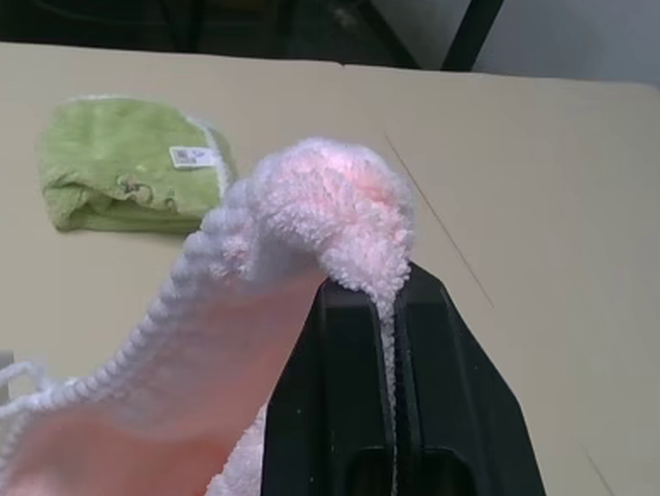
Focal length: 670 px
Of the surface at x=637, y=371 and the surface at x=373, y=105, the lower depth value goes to the surface at x=637, y=371.
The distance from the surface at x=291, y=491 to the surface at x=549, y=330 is five hundred thirty-one millimetres.
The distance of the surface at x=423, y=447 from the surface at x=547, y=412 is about four hundred sixty millimetres.
